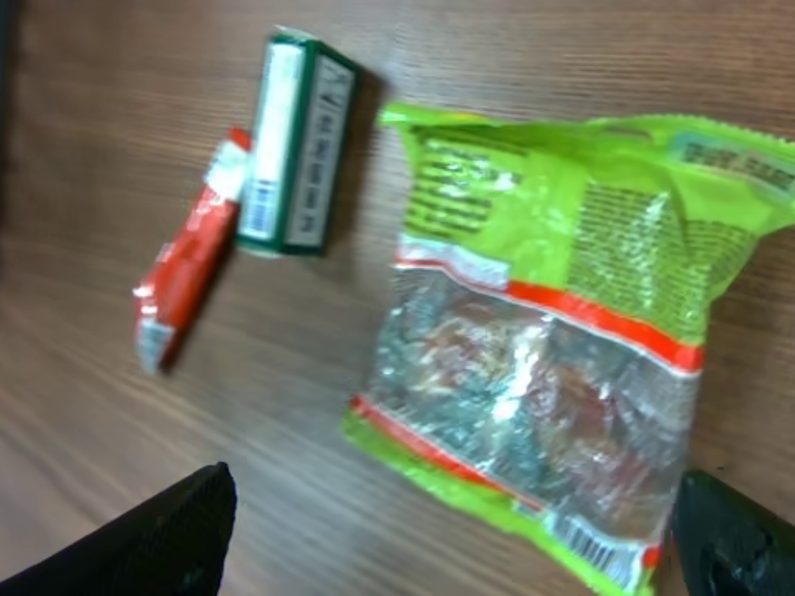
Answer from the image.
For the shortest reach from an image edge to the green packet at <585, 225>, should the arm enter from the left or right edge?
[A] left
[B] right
[B]
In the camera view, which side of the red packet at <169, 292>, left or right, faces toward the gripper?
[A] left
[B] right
[B]
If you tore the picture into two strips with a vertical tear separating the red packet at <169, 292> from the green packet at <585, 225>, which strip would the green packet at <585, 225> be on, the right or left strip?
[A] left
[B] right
[B]
